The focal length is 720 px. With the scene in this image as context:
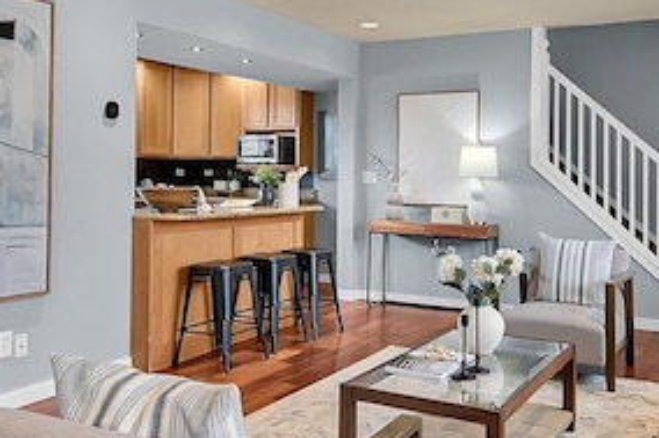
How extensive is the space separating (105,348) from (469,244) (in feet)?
11.4

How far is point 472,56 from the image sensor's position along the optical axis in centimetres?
643

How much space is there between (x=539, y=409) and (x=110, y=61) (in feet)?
9.80

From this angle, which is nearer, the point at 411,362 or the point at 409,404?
the point at 409,404

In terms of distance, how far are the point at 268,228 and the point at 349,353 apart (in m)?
1.23

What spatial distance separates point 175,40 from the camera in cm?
494

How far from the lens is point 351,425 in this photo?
8.99ft

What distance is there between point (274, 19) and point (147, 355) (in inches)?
107

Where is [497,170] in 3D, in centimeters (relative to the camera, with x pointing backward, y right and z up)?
(-638, 149, 44)

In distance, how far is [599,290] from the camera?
14.6 feet

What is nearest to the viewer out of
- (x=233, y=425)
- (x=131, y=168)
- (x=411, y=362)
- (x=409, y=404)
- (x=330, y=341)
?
(x=233, y=425)

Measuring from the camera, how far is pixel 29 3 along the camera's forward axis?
362 centimetres

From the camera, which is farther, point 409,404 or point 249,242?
point 249,242

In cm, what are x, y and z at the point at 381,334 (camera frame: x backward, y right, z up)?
(-558, 40, -87)

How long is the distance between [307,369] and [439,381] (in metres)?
1.81

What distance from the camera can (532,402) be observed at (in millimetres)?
3755

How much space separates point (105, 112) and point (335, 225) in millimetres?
3826

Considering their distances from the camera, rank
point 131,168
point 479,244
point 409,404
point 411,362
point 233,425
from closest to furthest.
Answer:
point 233,425, point 409,404, point 411,362, point 131,168, point 479,244

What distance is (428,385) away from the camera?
285 centimetres

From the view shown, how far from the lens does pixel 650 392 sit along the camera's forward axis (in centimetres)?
406

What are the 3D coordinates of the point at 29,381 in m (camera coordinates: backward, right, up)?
(-3.81, -1.56, -0.83)

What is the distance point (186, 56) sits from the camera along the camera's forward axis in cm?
564

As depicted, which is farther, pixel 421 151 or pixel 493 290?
pixel 421 151
